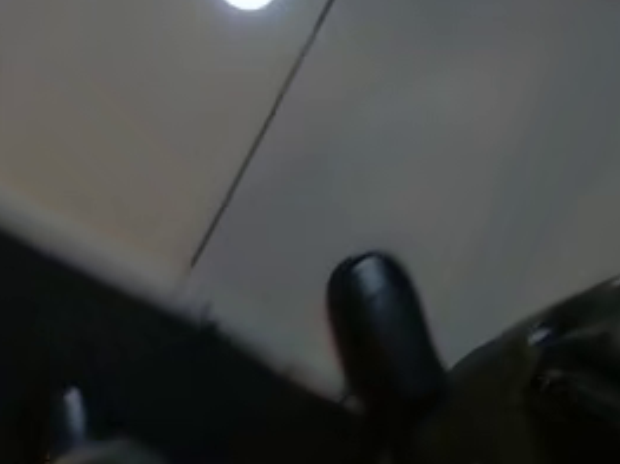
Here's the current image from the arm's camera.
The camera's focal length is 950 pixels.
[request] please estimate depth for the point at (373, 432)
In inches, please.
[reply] 26.4 inches
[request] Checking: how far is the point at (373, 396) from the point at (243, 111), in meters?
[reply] 0.220 meters
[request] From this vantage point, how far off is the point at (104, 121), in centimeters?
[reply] 64.5 centimeters
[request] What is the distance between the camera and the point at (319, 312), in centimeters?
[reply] 67.8 centimeters
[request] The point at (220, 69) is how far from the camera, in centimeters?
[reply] 67.2 centimeters
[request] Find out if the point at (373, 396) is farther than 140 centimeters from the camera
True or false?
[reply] false
